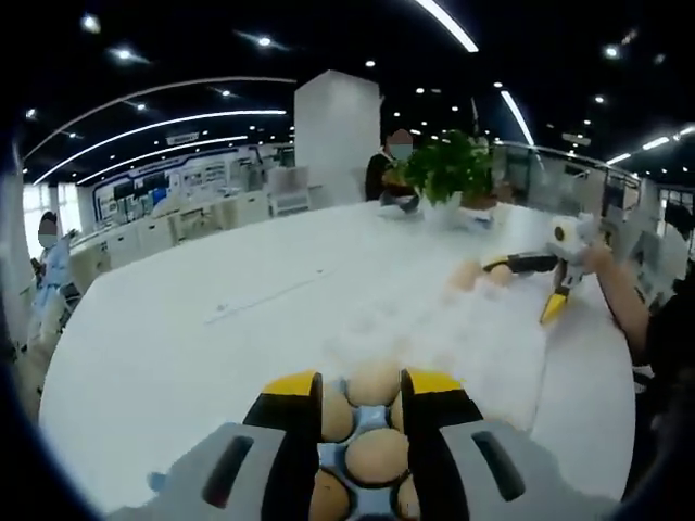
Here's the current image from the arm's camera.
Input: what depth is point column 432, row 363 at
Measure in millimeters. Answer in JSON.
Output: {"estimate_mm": 191}
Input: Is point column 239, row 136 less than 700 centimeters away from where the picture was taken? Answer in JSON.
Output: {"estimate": true}
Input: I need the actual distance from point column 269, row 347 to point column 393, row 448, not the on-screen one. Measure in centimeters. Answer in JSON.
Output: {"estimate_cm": 20.3}
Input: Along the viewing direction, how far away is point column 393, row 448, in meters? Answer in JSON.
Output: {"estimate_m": 0.101}
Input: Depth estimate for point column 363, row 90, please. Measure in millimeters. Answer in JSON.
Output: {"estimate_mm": 2930}
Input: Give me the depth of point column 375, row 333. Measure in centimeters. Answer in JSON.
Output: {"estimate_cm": 23.7}
